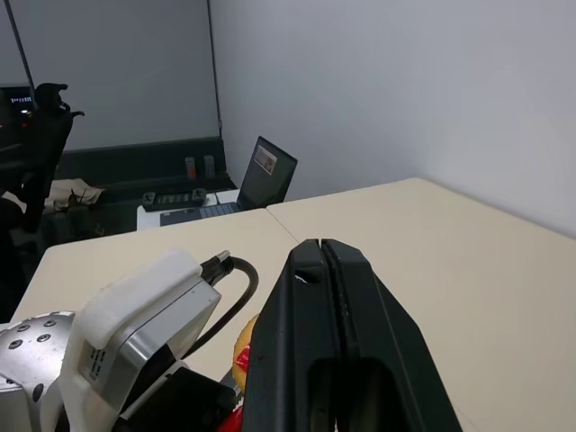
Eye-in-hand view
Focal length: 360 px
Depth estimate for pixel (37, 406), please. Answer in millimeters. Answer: Approx. 149 millimeters.
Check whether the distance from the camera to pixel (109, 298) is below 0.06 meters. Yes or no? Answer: No.
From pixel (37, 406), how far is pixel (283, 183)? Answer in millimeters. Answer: Approx. 750 millimeters.
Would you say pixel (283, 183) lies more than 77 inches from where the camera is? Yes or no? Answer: No.
